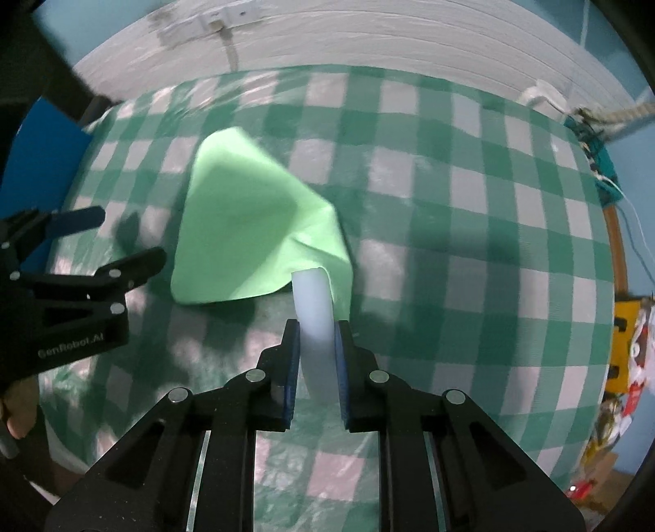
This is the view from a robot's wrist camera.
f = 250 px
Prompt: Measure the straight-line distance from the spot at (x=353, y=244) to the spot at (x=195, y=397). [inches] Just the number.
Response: 5.0

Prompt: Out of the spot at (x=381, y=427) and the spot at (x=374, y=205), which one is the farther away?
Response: spot at (x=374, y=205)

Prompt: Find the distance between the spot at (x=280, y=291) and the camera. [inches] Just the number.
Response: 6.2

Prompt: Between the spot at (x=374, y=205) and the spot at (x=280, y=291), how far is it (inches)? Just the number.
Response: 3.3

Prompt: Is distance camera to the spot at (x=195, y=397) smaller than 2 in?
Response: No.

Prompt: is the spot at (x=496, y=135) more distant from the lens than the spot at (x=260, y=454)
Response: Yes.

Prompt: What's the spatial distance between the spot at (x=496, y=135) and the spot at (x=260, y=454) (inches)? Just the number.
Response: 12.0

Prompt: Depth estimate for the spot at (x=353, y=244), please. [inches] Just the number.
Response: 6.3

